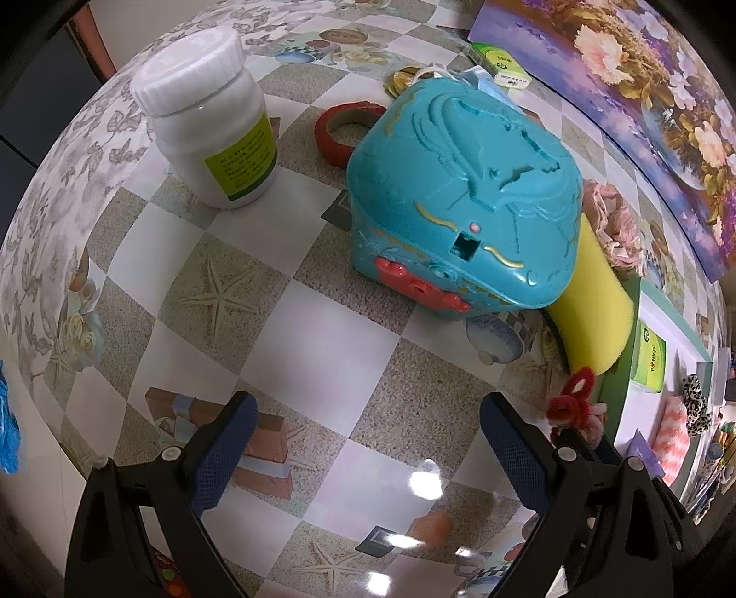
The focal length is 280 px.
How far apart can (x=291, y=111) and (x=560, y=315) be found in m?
0.229

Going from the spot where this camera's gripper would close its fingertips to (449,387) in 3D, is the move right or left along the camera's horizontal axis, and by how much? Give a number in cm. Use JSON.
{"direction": "right", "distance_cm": 4.6}

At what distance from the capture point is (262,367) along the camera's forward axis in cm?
14.0

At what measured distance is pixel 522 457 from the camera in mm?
73

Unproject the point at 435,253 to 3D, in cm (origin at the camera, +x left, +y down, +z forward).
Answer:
(-1.9, -1.7, 7.4)

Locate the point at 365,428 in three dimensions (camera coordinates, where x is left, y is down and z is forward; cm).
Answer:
(0.1, 5.9, 14.0)

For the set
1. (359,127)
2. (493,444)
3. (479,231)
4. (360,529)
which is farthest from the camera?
(359,127)

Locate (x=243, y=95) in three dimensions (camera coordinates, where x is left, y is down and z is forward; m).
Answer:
(0.053, -0.094, 0.084)

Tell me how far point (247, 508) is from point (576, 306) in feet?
0.736

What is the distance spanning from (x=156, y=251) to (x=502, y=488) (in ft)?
0.886

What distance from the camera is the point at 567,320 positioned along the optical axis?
0.133m

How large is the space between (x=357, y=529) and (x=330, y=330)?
119mm

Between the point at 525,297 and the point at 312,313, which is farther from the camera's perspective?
the point at 312,313

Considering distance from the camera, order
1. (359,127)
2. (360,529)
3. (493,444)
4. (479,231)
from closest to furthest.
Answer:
(479,231)
(493,444)
(360,529)
(359,127)

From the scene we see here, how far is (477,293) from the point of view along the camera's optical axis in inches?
3.40

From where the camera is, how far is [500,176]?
2.73 inches

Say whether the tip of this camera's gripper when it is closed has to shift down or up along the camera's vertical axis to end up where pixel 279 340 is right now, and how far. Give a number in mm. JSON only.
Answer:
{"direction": "up", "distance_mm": 22}

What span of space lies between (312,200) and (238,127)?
0.067 m

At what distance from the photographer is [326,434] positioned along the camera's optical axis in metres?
0.138

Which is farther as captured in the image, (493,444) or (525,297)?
(493,444)

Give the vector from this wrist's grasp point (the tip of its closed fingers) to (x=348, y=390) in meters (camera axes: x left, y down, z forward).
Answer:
(0.009, 0.004, 0.012)

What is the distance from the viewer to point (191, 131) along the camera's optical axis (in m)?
0.081

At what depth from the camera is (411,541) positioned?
0.132m

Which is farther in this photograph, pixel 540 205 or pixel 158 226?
pixel 158 226

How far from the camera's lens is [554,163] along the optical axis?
0.240 ft

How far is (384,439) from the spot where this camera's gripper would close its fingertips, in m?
0.034

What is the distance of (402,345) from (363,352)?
0.83 inches
